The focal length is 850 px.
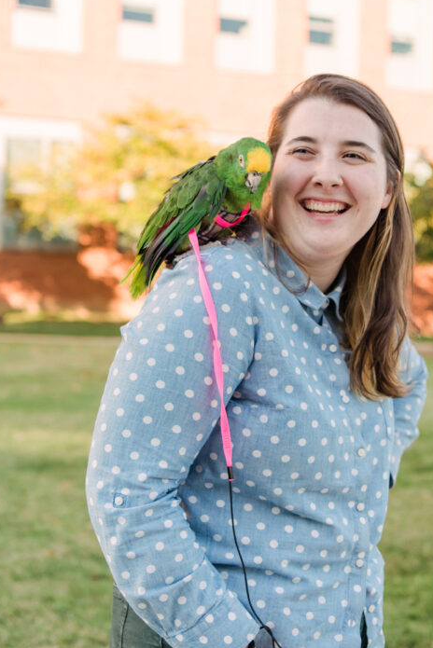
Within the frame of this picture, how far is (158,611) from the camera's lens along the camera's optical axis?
1.31 m

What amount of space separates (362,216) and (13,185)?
59.5 feet

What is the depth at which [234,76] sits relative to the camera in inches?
795

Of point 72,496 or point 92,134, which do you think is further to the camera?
point 92,134

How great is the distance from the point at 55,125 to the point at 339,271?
18602 mm

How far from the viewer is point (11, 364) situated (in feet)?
39.0

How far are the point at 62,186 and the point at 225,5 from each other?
6288 mm

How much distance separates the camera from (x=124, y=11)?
19524mm

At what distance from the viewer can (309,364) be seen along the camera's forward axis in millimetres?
1501

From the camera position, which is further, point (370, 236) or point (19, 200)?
point (19, 200)

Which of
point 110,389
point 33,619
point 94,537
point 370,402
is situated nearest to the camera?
point 110,389

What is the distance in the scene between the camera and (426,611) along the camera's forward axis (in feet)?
13.2

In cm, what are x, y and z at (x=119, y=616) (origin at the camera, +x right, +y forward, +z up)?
(-17, 150, -51)

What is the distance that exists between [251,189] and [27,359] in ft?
36.6

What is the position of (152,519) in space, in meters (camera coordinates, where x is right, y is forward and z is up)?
(-0.10, 1.30, -0.30)

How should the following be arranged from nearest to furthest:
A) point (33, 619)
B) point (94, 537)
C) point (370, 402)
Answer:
point (370, 402)
point (33, 619)
point (94, 537)

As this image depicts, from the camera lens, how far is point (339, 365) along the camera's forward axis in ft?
5.20

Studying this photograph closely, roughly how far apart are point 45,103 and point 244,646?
19.1 metres

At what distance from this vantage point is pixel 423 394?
2.03m

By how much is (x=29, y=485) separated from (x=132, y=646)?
480cm

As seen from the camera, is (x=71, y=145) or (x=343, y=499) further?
(x=71, y=145)

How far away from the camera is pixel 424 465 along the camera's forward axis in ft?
22.6

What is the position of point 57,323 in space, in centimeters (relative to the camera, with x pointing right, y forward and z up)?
(-336, 1814, 2)
